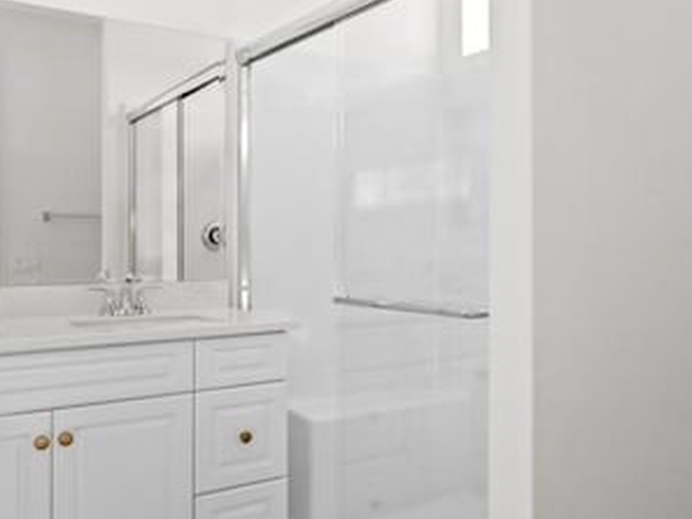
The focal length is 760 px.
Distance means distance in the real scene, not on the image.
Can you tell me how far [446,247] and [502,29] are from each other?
742 mm

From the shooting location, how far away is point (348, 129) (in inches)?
95.9

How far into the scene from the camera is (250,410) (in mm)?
2179

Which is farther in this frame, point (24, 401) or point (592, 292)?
point (24, 401)

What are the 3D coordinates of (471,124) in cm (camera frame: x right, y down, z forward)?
(33, -35, 195)

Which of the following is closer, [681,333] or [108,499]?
[681,333]

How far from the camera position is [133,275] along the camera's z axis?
98.9 inches

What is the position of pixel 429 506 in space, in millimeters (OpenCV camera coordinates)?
(237, 687, 2092)

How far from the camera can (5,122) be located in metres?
2.36

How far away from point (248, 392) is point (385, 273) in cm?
52

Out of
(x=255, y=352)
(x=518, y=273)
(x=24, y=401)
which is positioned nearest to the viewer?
(x=518, y=273)

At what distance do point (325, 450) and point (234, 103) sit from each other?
125 cm

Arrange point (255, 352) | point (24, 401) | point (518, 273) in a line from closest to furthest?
point (518, 273) < point (24, 401) < point (255, 352)

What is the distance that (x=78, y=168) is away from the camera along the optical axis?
245 cm

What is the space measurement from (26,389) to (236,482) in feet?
2.06

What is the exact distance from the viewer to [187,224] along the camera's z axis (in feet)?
8.69

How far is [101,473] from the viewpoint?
1.93 metres

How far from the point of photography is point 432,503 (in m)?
2.09

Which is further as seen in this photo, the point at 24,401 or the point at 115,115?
the point at 115,115

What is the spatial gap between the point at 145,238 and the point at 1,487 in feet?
3.18

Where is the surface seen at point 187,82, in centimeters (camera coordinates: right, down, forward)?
(-53, -60, 266)

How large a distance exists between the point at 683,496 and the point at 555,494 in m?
0.42

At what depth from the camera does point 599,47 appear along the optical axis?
1.42 m
